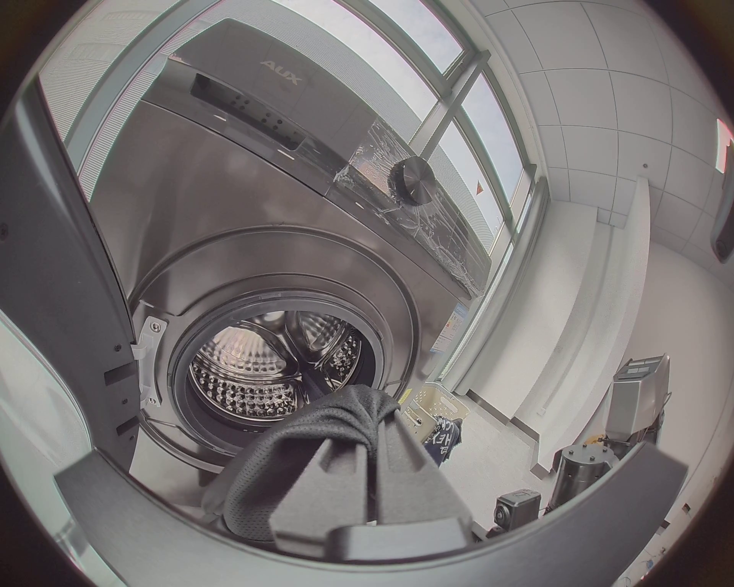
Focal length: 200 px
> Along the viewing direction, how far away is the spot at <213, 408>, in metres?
0.256m.
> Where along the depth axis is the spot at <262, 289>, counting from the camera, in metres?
0.191m.
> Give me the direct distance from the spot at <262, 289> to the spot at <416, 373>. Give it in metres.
0.330m.
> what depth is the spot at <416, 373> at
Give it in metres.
0.382m.
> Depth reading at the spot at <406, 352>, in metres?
0.348m.
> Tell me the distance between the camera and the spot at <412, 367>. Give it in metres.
0.366m.
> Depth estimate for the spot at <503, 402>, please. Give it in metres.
1.702m.
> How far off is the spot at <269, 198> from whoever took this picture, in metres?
0.158m.
